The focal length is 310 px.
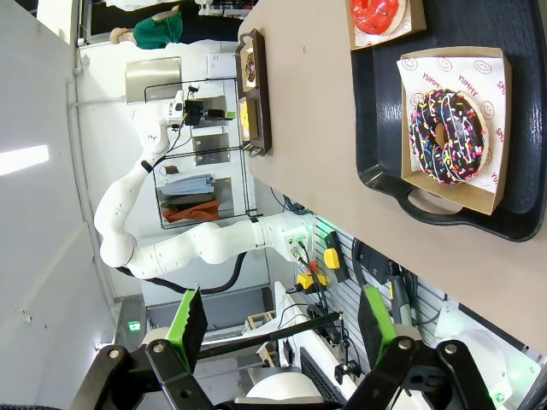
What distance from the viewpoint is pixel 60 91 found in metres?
3.10

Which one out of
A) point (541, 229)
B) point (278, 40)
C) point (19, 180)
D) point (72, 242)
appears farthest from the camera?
point (72, 242)

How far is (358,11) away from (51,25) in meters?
4.29

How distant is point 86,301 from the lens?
129.44 inches

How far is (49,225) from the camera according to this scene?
267.5 cm

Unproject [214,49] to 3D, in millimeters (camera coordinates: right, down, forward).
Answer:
(-876, -2352, 3990)

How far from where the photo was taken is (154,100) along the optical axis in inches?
155.16

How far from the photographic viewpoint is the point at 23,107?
7.080 ft

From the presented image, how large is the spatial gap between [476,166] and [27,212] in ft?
10.35

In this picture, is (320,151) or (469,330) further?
(320,151)

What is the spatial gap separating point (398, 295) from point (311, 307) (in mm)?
507

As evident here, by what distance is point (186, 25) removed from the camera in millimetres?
2454

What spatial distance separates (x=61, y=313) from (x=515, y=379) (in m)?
3.42

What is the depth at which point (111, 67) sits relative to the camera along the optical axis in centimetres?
367.7

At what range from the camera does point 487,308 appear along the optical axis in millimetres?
273

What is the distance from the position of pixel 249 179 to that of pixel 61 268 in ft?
9.30

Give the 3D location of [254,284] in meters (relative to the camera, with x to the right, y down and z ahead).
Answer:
(-0.324, 1.119, 4.800)

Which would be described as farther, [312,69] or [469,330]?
[312,69]

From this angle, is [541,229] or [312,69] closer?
[541,229]

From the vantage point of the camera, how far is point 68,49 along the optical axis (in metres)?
3.25

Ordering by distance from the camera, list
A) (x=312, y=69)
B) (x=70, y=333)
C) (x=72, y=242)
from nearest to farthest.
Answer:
1. (x=312, y=69)
2. (x=70, y=333)
3. (x=72, y=242)

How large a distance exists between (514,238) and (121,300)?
5.17 metres

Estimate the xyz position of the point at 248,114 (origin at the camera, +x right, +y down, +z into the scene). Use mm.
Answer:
(-85, -317, 955)
